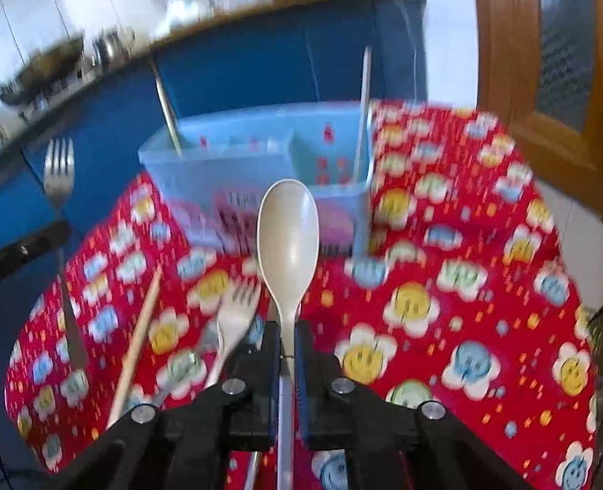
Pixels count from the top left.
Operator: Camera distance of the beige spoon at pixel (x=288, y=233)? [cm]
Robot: Roughly 14 centimetres
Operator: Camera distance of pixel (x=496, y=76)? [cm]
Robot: Roughly 93 centimetres
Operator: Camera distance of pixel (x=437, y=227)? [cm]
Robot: Roughly 26 centimetres
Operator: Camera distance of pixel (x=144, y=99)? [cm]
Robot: Roughly 58 centimetres
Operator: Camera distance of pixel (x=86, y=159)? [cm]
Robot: Roughly 55 centimetres
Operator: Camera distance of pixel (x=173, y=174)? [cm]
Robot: Roughly 22 centimetres
